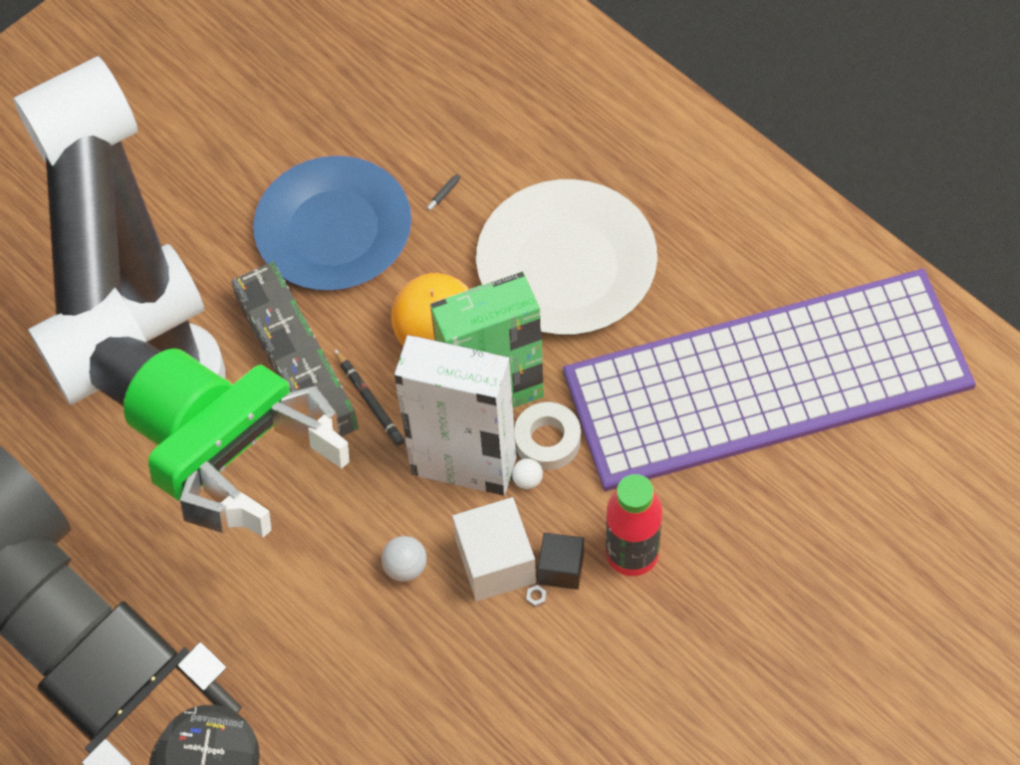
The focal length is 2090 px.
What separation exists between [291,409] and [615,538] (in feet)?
1.208

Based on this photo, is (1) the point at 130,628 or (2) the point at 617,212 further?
(2) the point at 617,212

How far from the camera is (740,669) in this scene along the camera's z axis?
1815 millimetres

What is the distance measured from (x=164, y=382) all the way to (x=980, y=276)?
4.874 feet

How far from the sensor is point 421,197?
6.740 feet

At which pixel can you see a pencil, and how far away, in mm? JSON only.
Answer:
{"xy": [371, 399], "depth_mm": 1940}

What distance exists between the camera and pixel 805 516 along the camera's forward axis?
188.1cm

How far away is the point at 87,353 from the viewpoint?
1.589 m

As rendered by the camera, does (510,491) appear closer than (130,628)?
No

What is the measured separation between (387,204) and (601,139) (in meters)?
0.224

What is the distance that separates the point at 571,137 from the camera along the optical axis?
2.082 meters

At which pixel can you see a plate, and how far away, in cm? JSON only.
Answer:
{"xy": [572, 252], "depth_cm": 201.4}

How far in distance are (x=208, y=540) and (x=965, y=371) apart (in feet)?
2.330

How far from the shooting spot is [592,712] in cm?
180.1

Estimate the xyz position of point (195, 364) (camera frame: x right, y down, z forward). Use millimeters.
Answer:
(-236, -14, 1572)

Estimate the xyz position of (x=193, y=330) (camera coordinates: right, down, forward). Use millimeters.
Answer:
(-295, -49, 1952)

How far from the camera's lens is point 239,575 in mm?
1872

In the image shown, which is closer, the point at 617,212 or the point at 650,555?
the point at 650,555

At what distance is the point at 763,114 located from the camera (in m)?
2.877
